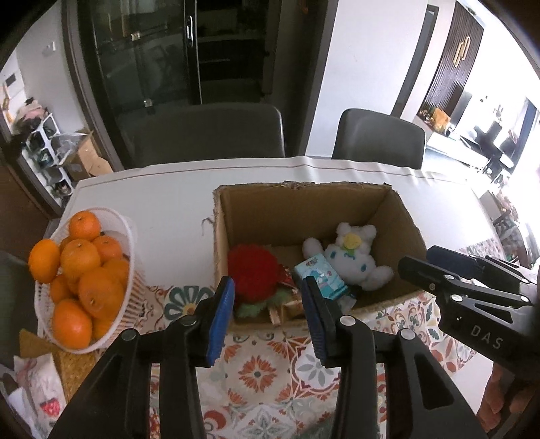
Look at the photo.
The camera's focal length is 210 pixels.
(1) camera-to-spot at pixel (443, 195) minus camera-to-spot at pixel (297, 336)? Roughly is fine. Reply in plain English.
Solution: 212 mm more distance.
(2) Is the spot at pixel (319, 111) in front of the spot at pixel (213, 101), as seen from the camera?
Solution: yes
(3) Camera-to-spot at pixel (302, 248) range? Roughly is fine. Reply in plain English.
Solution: Around 333 mm.
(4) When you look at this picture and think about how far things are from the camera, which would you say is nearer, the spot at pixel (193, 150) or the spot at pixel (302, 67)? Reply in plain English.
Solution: The spot at pixel (193, 150) is nearer.
